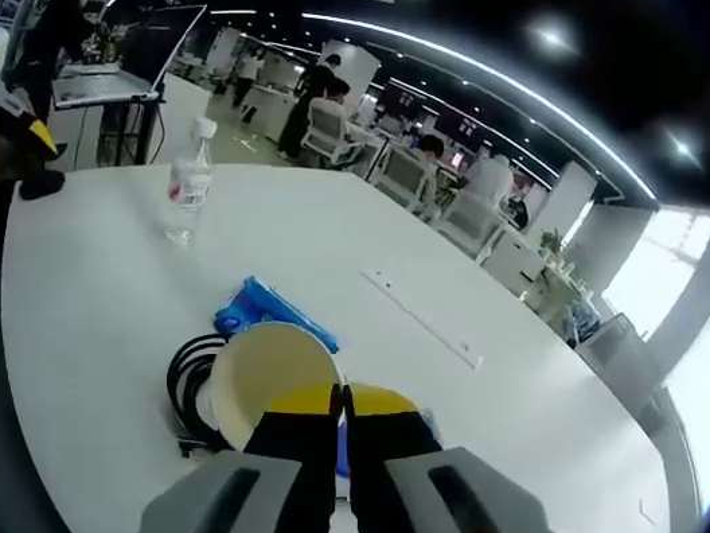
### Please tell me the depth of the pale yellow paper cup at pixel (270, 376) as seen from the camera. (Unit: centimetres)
13.6 cm.

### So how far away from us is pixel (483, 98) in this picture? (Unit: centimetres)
444.0 cm.

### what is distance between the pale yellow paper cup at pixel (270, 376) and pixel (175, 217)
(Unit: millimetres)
310 mm.

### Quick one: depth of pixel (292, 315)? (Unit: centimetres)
31.3 cm.

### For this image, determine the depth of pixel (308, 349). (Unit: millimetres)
136 mm.

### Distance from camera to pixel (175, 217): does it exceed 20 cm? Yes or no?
Yes.

